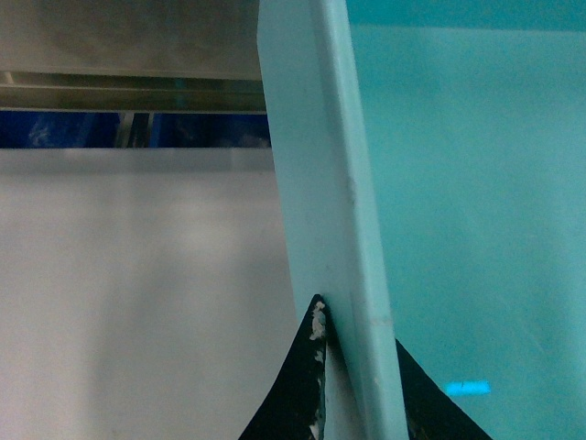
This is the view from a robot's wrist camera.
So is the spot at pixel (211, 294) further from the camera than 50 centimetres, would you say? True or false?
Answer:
False.
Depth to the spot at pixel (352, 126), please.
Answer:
The camera sees the spot at pixel (352, 126) at a depth of 6 centimetres.
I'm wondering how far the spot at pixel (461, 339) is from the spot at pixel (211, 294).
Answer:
The segment joining the spot at pixel (211, 294) and the spot at pixel (461, 339) has a length of 21 centimetres.
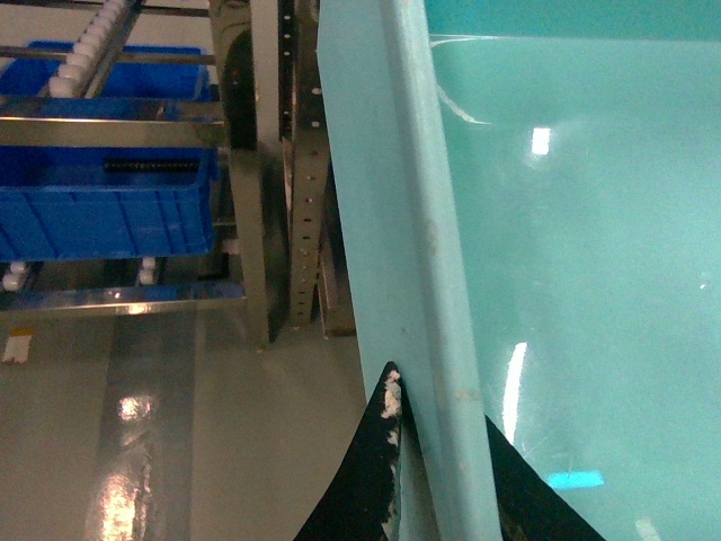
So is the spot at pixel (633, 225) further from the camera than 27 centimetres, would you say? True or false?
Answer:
False.
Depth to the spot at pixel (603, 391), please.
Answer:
The camera sees the spot at pixel (603, 391) at a depth of 16 centimetres.
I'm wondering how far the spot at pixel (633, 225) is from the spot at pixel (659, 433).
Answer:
The segment joining the spot at pixel (659, 433) and the spot at pixel (633, 225) has a length of 8 centimetres.
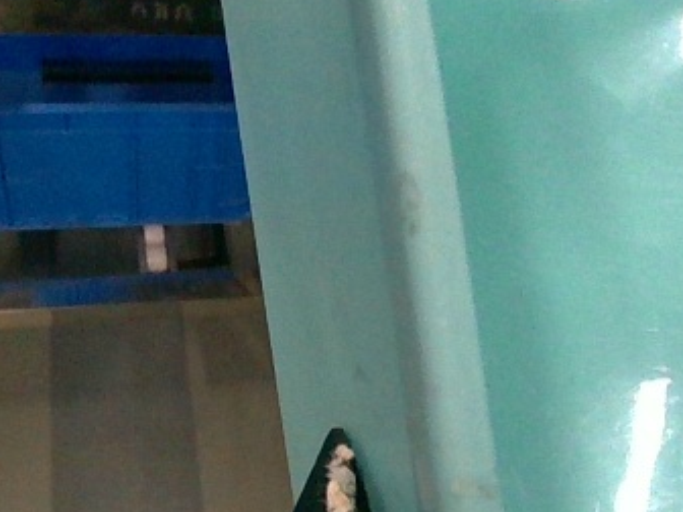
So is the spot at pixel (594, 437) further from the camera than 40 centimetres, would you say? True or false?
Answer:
False.
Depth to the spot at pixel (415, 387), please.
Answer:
The camera sees the spot at pixel (415, 387) at a depth of 7 centimetres.
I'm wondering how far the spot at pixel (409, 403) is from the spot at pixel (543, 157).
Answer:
The segment joining the spot at pixel (543, 157) and the spot at pixel (409, 403) has a length of 11 centimetres.
